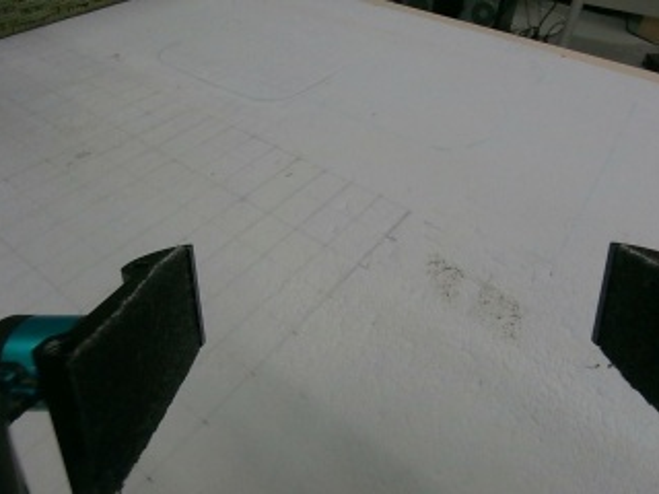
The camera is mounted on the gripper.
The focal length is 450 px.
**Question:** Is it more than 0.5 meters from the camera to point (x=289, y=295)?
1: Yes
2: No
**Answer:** 2

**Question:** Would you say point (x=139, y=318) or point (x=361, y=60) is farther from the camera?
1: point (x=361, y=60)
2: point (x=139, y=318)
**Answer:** 1

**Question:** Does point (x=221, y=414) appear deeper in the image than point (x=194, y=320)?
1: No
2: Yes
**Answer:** 2

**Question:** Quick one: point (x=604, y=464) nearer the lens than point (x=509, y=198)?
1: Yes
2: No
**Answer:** 1

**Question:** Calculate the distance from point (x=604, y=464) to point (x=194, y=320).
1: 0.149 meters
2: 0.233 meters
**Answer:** 1

